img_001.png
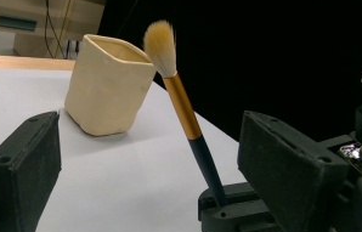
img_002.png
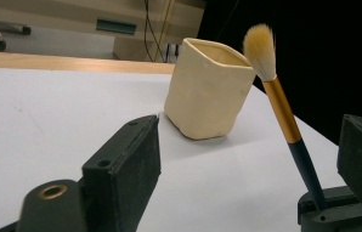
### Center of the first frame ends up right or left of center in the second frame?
right

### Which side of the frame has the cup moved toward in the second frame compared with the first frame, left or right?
right

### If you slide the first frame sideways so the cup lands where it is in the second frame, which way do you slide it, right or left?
right

